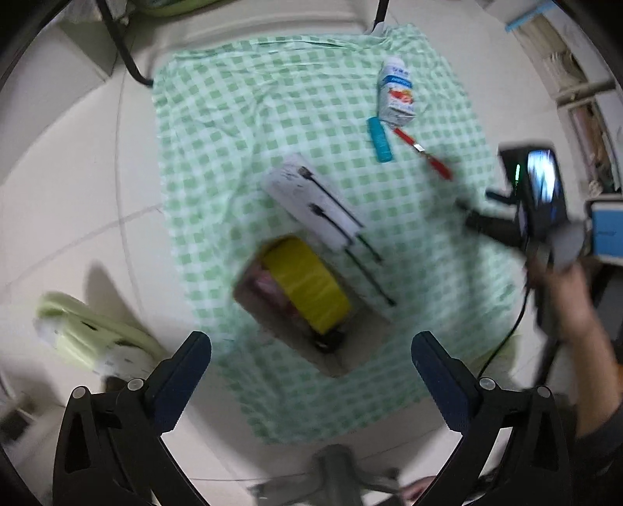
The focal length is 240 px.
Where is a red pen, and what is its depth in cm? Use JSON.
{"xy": [435, 164], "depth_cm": 31.5}
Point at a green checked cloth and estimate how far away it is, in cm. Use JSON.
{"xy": [238, 106], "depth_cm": 26.8}
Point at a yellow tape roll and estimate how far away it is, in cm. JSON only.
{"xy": [301, 274], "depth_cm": 20.8}
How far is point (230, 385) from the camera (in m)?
0.313
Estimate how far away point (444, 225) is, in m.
0.328
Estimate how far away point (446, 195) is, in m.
0.323
